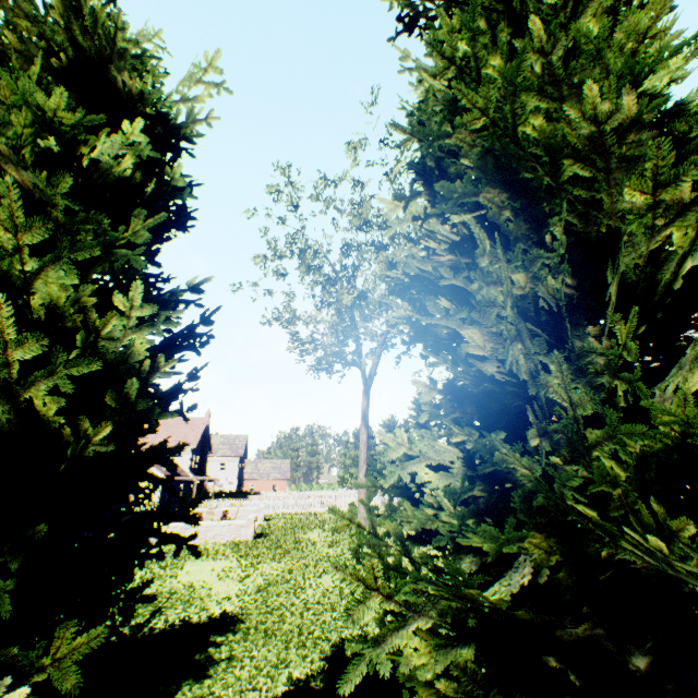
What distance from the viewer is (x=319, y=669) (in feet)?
22.6

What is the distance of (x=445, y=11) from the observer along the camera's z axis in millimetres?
4531

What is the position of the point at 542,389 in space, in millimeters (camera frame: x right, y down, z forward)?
(1361, 287, 2453)

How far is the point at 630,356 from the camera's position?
2072 mm

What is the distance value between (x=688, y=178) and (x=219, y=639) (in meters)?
10.7

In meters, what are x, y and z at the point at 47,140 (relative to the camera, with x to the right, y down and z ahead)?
(-2.25, -1.56, 2.61)

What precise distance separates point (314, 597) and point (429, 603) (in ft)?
29.6

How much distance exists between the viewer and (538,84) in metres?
2.94

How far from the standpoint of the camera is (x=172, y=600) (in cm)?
959

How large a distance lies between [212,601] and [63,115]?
37.1 ft

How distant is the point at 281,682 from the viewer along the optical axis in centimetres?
650

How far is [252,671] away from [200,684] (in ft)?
3.06

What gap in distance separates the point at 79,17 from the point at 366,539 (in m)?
5.18

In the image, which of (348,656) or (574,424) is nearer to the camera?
(574,424)

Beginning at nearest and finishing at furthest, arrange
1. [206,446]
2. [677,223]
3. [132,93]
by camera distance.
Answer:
1. [677,223]
2. [132,93]
3. [206,446]

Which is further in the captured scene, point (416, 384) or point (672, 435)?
point (416, 384)

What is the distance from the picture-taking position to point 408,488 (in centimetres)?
419

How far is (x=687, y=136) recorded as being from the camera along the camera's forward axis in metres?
3.35

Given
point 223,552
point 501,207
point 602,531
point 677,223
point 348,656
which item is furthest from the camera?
point 223,552

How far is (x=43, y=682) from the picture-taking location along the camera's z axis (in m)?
2.12

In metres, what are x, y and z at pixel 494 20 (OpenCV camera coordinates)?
(1.71, -3.85, 4.09)

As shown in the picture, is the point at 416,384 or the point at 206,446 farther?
the point at 206,446

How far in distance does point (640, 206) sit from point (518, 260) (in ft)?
3.21
